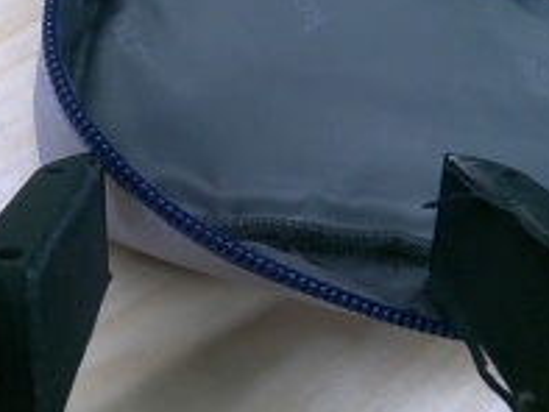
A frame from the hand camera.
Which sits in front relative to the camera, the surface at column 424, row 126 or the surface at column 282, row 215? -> the surface at column 282, row 215
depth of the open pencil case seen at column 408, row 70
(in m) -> 0.16 meters
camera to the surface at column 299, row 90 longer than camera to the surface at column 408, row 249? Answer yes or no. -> yes
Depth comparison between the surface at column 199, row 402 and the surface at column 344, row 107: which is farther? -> the surface at column 344, row 107
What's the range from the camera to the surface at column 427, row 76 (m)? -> 0.17 meters
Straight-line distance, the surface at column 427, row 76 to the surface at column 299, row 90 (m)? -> 0.04 meters
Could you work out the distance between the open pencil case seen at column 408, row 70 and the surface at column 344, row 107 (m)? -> 0.02 meters
